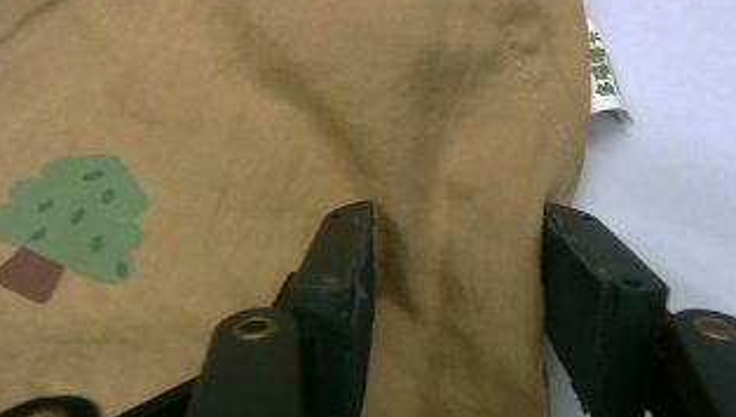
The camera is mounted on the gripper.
From the viewpoint of this photo, the point at (624, 338) is 6.7 centimetres away.
Taking the point at (305, 322) as the reference, the point at (563, 26) is farther away by 4.5 centimetres.
The care label located at (605, 80) is at a depth of 12.3 centimetres.
